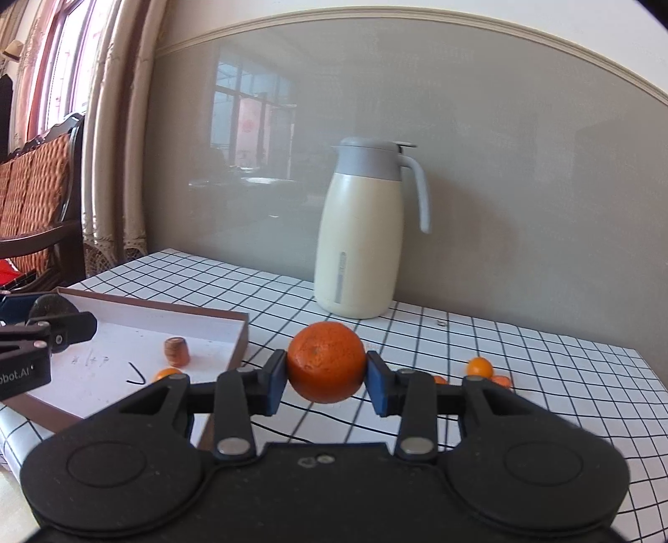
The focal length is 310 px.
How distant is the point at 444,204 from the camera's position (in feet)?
1.69

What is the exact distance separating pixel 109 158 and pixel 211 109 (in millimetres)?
293

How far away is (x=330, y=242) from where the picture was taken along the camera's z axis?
1.544ft

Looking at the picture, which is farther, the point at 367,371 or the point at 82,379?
the point at 82,379

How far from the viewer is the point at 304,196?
23.63 inches

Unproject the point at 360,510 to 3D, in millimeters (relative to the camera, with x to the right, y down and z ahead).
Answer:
(6, 37, 41)

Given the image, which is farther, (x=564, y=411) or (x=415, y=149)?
(x=415, y=149)

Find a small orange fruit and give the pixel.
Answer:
(167, 373)

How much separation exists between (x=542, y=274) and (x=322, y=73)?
0.57 meters

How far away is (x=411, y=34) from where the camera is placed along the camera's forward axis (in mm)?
428

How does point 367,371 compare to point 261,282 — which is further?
point 261,282

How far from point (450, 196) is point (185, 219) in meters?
0.61

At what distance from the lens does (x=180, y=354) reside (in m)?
0.33

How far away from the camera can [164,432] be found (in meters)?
0.06

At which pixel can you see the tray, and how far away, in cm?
[175,311], 37.7 cm

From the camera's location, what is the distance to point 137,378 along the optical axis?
0.30 meters

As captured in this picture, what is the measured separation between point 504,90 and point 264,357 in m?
0.59

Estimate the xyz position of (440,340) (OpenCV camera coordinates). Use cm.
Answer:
(17.6, 8.7, 45.4)

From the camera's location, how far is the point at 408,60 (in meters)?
0.45
